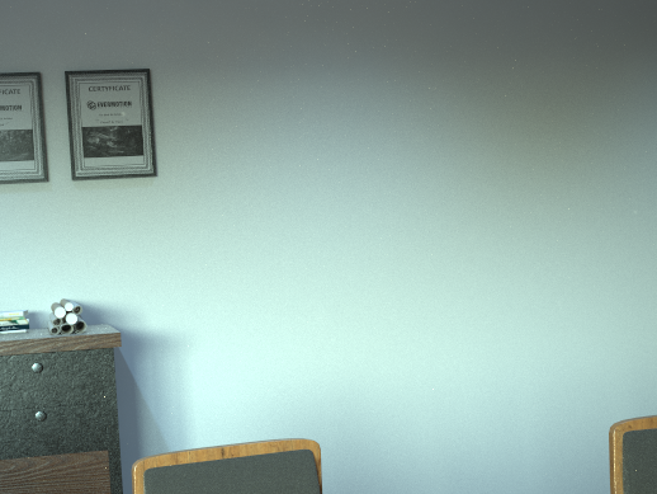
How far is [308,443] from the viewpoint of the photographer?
7.53 ft

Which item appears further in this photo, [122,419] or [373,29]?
[373,29]

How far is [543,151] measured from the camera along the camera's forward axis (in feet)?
18.3

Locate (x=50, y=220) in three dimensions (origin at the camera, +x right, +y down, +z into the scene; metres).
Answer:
(-1.24, -0.12, 4.95)

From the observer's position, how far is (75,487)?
13.9 ft

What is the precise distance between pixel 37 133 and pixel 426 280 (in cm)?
194

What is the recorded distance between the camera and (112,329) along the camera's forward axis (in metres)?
4.50

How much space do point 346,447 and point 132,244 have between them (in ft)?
4.56

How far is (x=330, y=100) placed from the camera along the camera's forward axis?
17.4 feet

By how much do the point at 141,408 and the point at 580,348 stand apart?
85.6 inches

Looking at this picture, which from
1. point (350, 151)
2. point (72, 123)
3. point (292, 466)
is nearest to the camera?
point (292, 466)

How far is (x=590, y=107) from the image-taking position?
566 cm

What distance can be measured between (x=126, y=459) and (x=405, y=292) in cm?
153

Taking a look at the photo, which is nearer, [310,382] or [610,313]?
[310,382]

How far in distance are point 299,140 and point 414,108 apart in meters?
0.58

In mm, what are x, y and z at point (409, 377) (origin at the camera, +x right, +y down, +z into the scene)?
(382, 624, 5388)

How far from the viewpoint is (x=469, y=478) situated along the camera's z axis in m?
5.46

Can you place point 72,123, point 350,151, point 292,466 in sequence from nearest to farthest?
1. point 292,466
2. point 72,123
3. point 350,151

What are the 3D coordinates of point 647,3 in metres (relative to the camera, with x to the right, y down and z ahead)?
(1.56, -1.20, 5.75)

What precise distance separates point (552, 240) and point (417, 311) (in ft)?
2.52

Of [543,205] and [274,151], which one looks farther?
[543,205]

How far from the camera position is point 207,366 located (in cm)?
513

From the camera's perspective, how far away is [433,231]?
543cm
